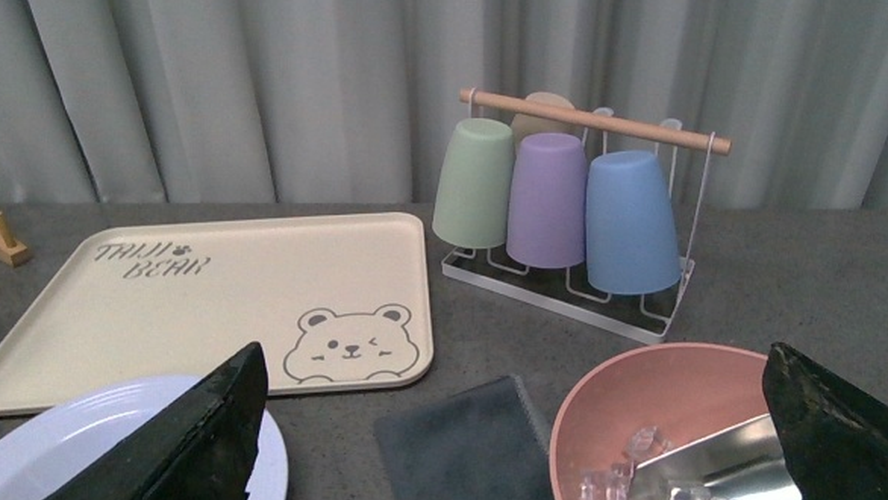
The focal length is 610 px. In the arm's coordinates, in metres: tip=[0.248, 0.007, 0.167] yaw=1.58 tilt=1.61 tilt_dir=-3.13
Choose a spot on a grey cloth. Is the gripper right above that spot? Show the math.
Grey cloth: at (464, 456)
Going straight down, the gripper lands: below the image
Gap right in the image: about -0.009 m
Gap up in the image: about 0.223 m
Image right, in the arm's axes = (cos(yaw), sin(yaw)) = (cos(1.58), sin(1.58)) = (-0.009, 1.000)
Image up, in the arm's axes = (-sin(yaw), cos(yaw)) = (-1.000, -0.009)
Move = gap right * image right + gap up * image up = -0.009 * (-0.009, 1.000) + 0.223 * (-1.000, -0.009) = (-0.223, -0.011) m
Target = tip + move = (0.248, 0.007) + (-0.223, -0.011) = (0.025, -0.004) m
Distance to move = sqrt((-0.223)^2 + (-0.011)^2) = 0.223 m
Lined up (within 0.02 m)? 0.223 >= 0.02, so no
